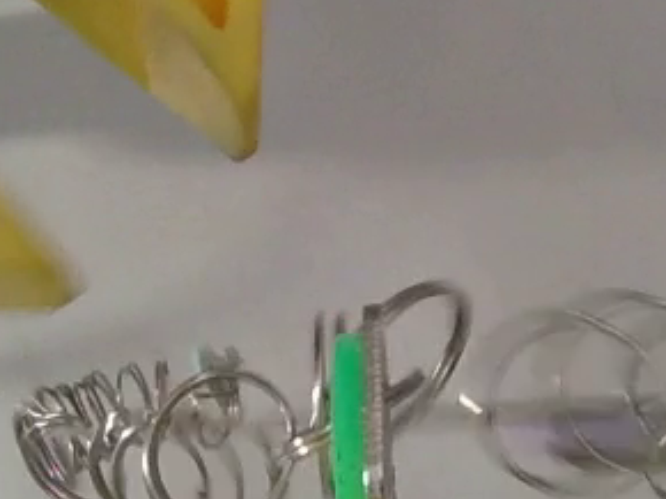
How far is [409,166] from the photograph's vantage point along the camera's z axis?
0.41 m

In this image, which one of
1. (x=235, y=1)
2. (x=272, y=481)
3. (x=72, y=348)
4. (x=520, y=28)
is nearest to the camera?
(x=235, y=1)

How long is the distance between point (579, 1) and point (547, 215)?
0.405 feet

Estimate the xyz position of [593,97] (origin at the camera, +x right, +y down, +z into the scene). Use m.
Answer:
(0.124, -0.072, 0.425)

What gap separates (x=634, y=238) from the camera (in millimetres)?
394

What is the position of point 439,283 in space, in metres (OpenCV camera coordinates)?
(0.046, 0.015, 0.385)

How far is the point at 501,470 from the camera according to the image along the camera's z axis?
35.4cm

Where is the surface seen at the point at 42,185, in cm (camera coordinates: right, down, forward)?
(-13.1, -2.9, 41.2)

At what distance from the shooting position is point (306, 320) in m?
0.38

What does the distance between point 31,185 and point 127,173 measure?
4.4 centimetres

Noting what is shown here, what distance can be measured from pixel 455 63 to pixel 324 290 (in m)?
0.13

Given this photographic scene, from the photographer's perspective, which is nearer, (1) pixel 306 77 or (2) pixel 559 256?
(2) pixel 559 256

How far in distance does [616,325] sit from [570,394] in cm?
3.7

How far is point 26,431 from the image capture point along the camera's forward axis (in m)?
0.36

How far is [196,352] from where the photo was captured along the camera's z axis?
377mm

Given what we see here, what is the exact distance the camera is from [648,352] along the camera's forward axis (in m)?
0.37

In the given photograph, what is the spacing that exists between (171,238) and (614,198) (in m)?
0.20

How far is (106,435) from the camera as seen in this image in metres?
0.36

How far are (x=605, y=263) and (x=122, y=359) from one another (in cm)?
21.0

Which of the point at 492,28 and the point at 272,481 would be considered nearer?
the point at 272,481

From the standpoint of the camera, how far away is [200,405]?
36.7cm

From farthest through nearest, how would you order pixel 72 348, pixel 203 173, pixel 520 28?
pixel 520 28
pixel 203 173
pixel 72 348

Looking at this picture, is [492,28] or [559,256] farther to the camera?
[492,28]
